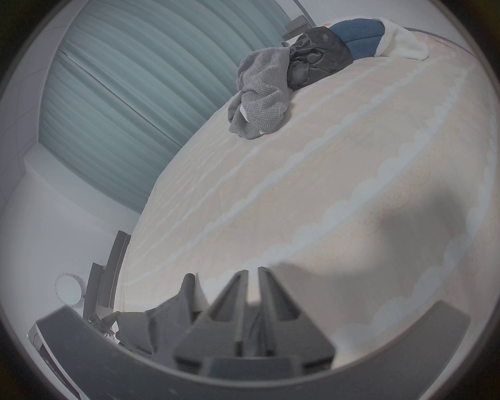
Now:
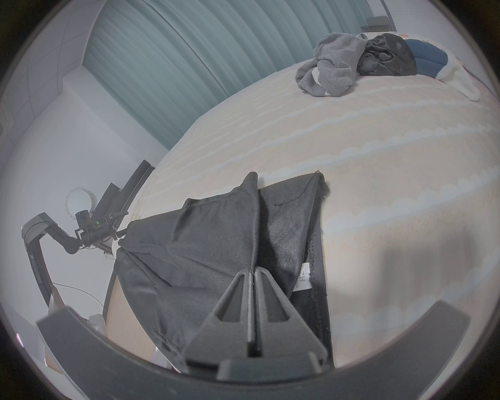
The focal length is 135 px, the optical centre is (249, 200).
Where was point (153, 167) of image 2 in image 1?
[129, 236]
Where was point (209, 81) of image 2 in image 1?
[159, 137]
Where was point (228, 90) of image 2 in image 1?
[179, 141]
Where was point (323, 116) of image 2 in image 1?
[262, 171]
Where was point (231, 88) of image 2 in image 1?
[181, 138]
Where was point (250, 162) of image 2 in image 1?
[199, 259]
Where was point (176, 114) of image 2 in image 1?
[137, 176]
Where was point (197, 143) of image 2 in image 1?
[156, 215]
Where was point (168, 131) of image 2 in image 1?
[134, 195]
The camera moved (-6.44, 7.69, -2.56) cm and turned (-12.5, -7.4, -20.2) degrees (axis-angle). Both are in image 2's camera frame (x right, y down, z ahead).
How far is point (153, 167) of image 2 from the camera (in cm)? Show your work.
In image 1: (129, 236)
Lens distortion: too large to triangulate
Estimated depth ≈ 199.2 cm
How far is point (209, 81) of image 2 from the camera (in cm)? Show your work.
In image 1: (159, 137)
Lens distortion: too large to triangulate
Estimated depth ≈ 117.5 cm
